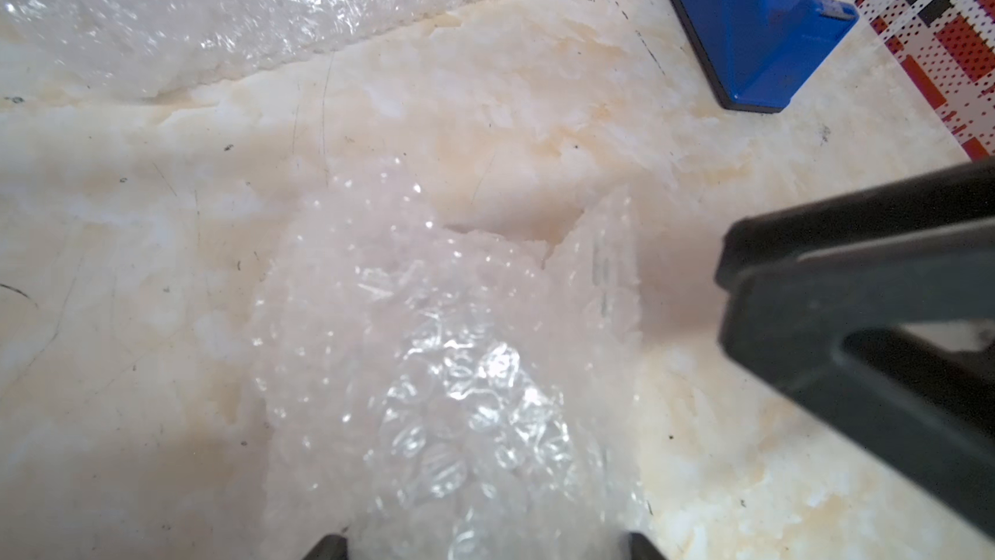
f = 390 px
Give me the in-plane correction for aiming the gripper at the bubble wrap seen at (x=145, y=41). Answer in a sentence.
Pointing the fingers straight at the bubble wrap seen at (x=145, y=41) calls for a shift of 0.115 m left and 0.111 m up.
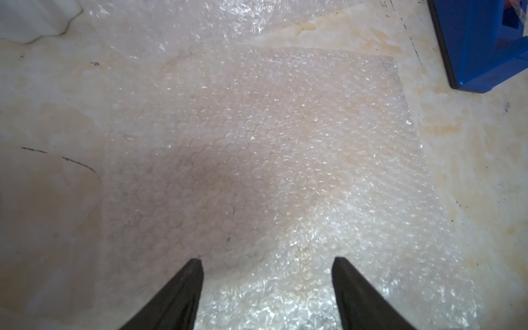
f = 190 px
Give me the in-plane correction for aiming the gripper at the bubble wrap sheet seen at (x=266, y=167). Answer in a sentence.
Pointing the fingers straight at the bubble wrap sheet seen at (x=266, y=167) calls for a shift of 0.001 m right and 0.012 m up.
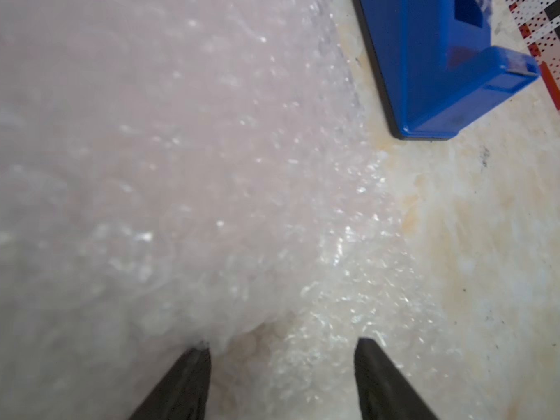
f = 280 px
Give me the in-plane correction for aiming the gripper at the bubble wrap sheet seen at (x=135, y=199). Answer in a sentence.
Pointing the fingers straight at the bubble wrap sheet calls for a shift of 0.056 m left and 0.039 m up.
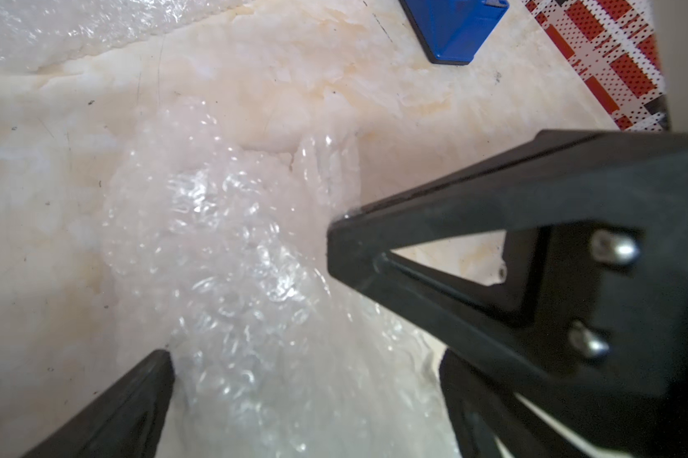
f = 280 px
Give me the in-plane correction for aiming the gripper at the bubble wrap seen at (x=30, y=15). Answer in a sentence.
Pointing the fingers straight at the bubble wrap seen at (x=30, y=15) calls for a shift of 0.138 m left and 0.105 m up.
